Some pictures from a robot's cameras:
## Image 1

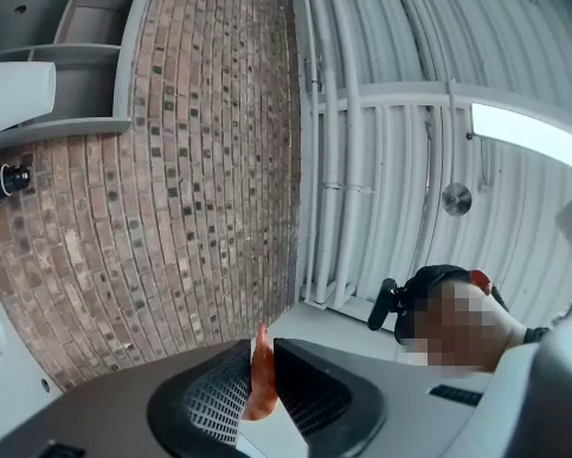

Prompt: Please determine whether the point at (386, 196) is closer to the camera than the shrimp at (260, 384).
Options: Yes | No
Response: No

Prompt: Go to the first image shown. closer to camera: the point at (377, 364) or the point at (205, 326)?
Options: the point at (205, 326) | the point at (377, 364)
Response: the point at (377, 364)

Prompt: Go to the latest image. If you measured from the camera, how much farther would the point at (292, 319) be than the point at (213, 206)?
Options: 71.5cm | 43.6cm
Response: 71.5cm

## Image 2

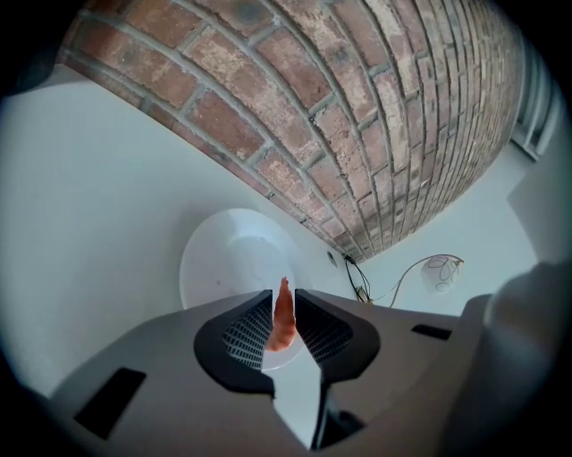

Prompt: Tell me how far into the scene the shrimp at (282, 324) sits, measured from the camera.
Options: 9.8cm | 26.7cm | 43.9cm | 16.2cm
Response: 9.8cm

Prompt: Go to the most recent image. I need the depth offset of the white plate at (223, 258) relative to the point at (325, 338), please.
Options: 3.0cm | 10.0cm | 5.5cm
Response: 5.5cm

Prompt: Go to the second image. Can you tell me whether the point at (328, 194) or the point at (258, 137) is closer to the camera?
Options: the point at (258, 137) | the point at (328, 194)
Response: the point at (258, 137)

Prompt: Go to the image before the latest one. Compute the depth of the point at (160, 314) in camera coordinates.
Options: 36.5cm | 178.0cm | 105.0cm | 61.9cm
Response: 61.9cm

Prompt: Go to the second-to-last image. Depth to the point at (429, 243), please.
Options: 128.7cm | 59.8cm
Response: 128.7cm

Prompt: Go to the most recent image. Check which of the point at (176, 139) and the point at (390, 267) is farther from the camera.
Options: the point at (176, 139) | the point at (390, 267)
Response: the point at (390, 267)

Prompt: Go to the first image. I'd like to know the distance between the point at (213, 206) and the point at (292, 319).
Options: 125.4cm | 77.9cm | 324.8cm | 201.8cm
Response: 125.4cm

